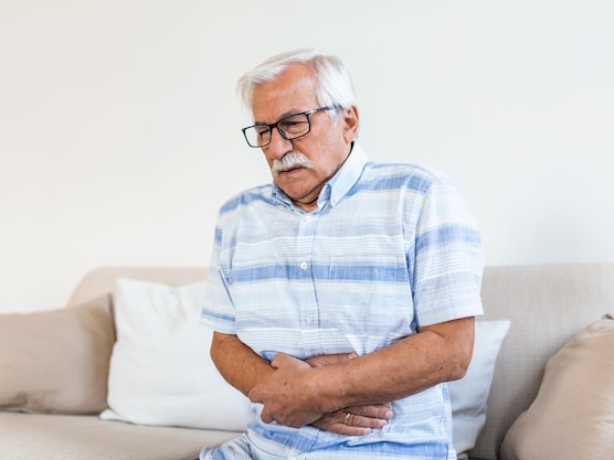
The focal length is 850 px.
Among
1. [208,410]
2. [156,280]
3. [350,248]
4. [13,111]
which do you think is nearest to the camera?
[350,248]

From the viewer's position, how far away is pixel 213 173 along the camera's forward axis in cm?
291

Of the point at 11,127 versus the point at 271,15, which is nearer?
the point at 271,15

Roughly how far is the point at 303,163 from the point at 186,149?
137 centimetres

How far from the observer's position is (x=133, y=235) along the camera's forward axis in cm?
313

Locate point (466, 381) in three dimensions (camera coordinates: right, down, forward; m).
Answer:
(0.37, 0.35, 1.98)

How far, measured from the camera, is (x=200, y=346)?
2.36 meters

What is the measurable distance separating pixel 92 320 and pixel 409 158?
1.10 metres

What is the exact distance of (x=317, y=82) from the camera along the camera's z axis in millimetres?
1690

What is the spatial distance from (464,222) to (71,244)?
2.12 metres

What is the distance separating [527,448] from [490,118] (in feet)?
3.28

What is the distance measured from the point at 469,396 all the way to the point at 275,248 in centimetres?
61

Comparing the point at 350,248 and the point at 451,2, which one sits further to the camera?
the point at 451,2

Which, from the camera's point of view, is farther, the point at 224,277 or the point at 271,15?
the point at 271,15

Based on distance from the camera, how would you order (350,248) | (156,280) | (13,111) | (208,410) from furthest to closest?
1. (13,111)
2. (156,280)
3. (208,410)
4. (350,248)

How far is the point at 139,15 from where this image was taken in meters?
3.12

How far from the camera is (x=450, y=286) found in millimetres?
1507

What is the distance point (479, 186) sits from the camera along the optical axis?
7.94 ft

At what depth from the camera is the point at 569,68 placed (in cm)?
230

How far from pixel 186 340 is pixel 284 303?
78cm

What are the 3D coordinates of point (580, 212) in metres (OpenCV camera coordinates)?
(0.73, -0.05, 2.29)

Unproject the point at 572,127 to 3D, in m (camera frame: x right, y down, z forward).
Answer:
(0.71, -0.28, 2.30)

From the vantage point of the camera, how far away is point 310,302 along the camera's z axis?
1640mm
